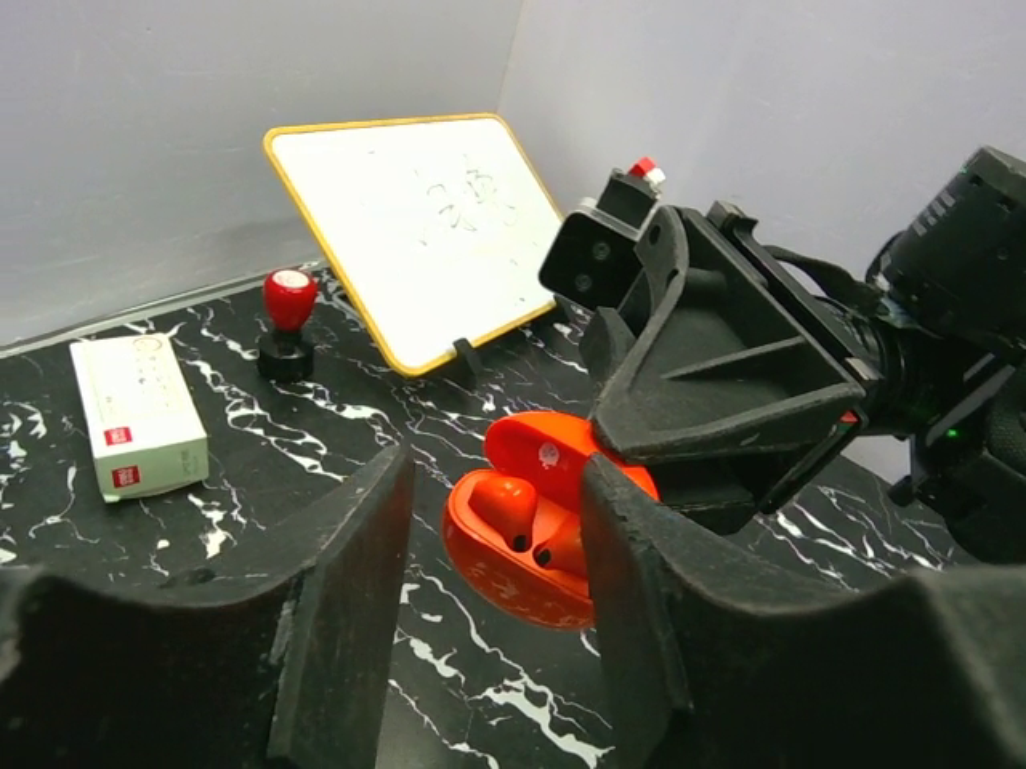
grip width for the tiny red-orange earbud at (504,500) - 1.6 cm
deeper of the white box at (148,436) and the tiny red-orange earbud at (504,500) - The white box
